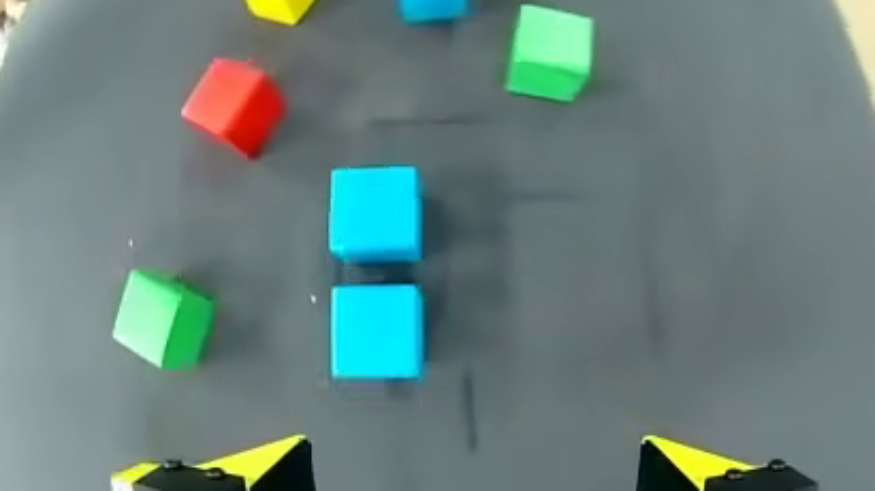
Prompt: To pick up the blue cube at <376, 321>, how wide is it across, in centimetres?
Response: 3.1 cm

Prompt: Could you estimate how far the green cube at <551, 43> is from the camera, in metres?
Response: 0.161 m

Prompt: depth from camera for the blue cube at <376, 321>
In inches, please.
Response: 5.7 in

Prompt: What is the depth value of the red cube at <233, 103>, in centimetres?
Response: 14.8 cm

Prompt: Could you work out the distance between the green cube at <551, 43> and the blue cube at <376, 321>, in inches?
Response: 5.0 in

